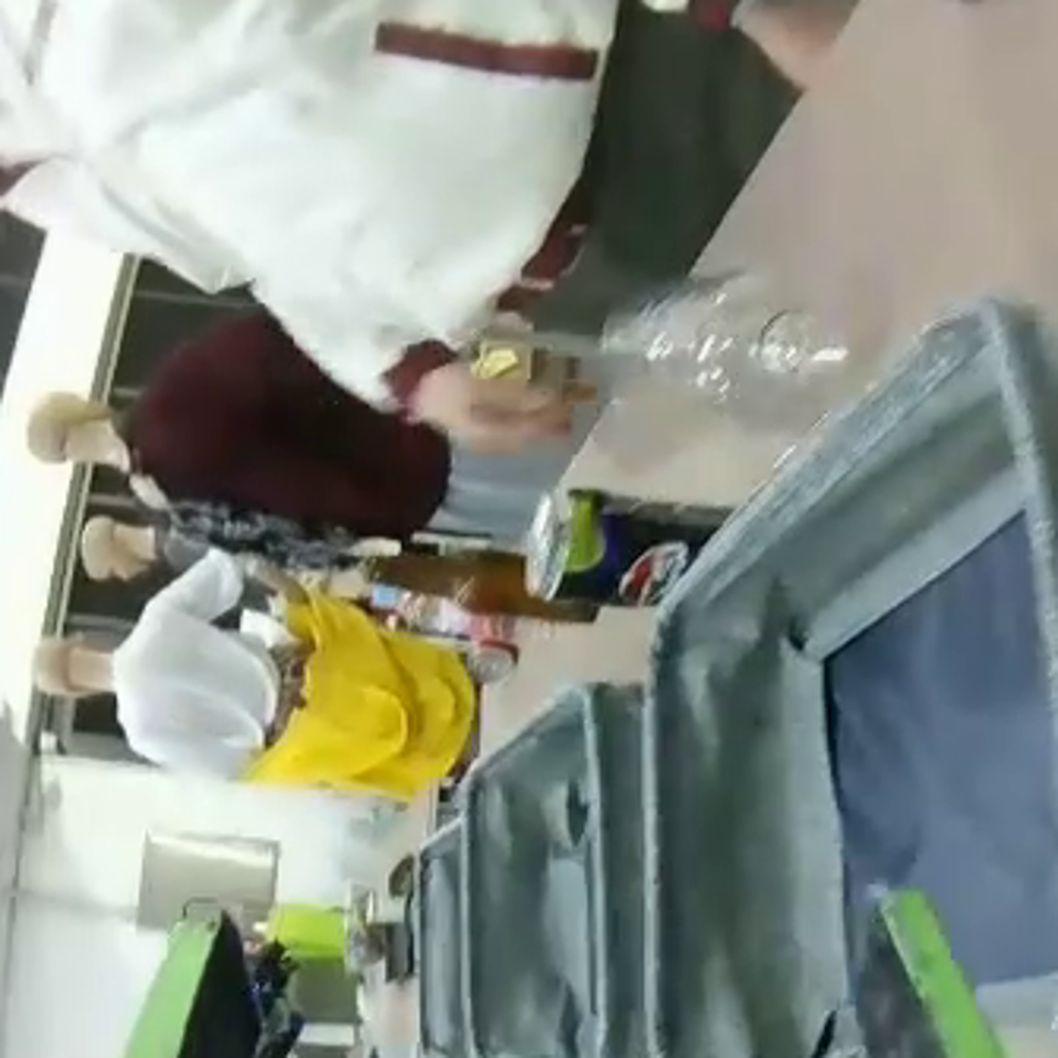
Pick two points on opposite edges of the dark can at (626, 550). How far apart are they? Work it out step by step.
Physical size ≈ 5.4 cm
Endpoints: (621, 603), (631, 499)
Size in the image = √((631 − 621)² + (603 − 499)²) = 104 px
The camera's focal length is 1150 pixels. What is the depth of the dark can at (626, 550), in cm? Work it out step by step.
Distance = focal length × physical size ÷ size in the image = 1150 × 5.4 ÷ 104 = 59.7 cm
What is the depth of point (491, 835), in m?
0.843
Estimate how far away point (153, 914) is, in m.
5.302
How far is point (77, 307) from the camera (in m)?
3.913
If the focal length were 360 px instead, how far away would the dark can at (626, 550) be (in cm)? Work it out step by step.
Distance = focal length × physical size ÷ size in the image = 360 × 5.4 ÷ 104 = 18.7 cm
